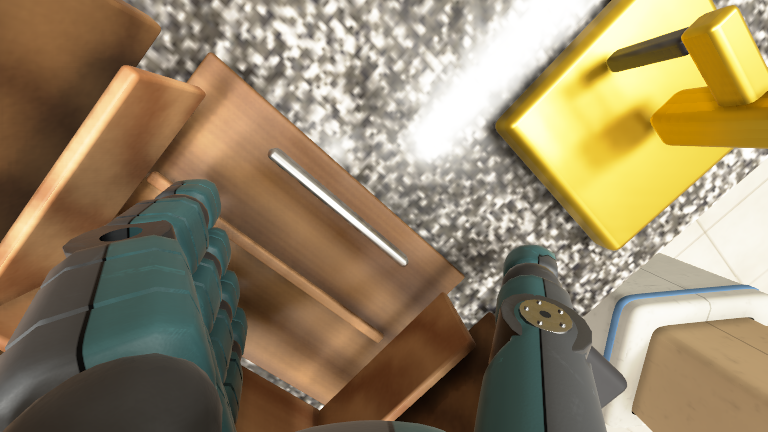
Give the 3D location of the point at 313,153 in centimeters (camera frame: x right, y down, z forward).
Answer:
(-4.4, -3.9, 17.7)

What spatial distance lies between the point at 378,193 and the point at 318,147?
4.9cm

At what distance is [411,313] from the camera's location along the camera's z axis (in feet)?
0.71

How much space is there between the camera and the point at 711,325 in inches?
17.41

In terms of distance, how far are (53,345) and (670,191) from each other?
28.6 cm

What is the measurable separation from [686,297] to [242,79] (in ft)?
2.22

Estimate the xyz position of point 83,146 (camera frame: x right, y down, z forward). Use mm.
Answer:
(-107, -25, 99)

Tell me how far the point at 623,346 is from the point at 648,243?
35.3cm

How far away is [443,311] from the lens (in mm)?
171

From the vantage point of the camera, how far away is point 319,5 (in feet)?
0.52

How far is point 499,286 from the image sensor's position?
22.2 centimetres

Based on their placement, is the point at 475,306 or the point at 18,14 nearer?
the point at 18,14

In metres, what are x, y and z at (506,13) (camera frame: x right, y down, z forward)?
(0.074, -0.122, 0.168)

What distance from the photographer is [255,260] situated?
0.632 ft

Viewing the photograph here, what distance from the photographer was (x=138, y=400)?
0.125ft

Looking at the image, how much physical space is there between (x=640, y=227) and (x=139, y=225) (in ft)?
0.91

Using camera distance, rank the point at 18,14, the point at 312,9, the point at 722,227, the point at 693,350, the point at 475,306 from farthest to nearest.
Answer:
the point at 722,227
the point at 693,350
the point at 475,306
the point at 312,9
the point at 18,14

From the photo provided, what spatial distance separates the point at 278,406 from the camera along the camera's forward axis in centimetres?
18.2

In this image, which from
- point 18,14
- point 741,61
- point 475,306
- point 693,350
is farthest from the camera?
point 693,350

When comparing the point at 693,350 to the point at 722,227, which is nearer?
the point at 693,350

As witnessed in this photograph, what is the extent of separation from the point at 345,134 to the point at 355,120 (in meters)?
0.01

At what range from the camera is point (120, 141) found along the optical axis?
0.366ft

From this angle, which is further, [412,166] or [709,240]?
[709,240]
